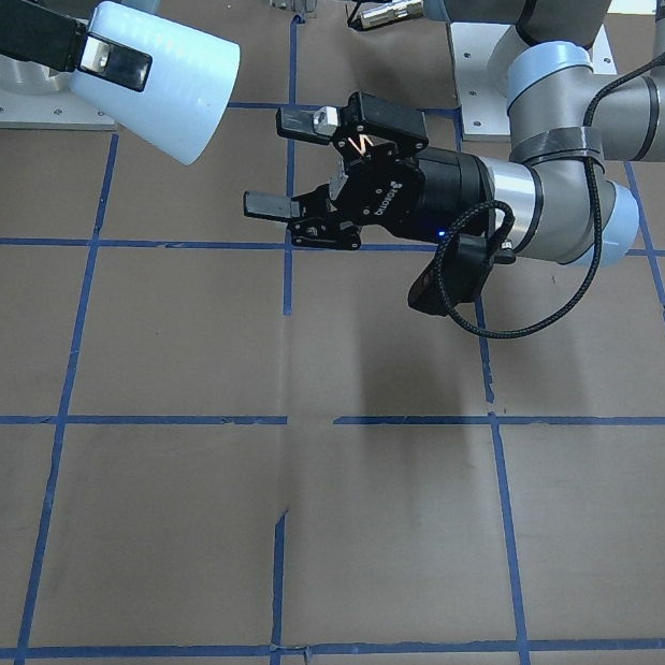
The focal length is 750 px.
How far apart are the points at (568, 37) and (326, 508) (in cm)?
69.1
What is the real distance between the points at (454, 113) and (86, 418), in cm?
65.6
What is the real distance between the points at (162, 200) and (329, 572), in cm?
52.5
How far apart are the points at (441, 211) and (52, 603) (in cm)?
54.7
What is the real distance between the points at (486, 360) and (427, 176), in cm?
39.7
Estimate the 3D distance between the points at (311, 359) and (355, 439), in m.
0.114
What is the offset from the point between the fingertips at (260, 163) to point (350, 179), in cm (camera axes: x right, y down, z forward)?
6.6, 1.0, 0.9
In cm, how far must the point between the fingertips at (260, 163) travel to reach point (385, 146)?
9.3
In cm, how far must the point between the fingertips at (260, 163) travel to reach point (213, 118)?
9.7
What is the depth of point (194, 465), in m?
0.826
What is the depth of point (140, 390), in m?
0.863
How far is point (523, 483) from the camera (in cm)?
82.9
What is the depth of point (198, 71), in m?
0.448
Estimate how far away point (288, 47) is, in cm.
115.6
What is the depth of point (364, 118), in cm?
50.2
